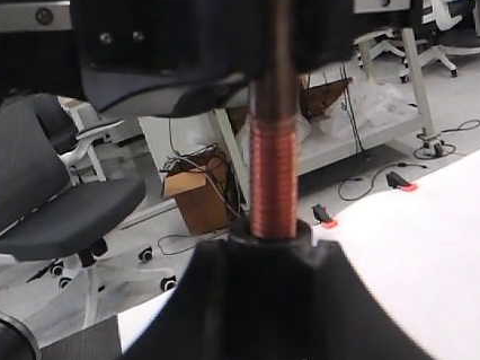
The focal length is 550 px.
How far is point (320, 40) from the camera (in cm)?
9.5
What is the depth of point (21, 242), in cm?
208.1
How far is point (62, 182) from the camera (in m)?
2.52
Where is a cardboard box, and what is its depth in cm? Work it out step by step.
Location: (200, 202)
Opposite edges: (191, 165), (211, 231)
Size in the image = √((211 - 191)² + (231 - 165)²) = 69 px
Physical size ≈ 34.1 cm
Distance = focal length · physical size / size in the image = 550 · 34.1 / 69 = 271.8 cm
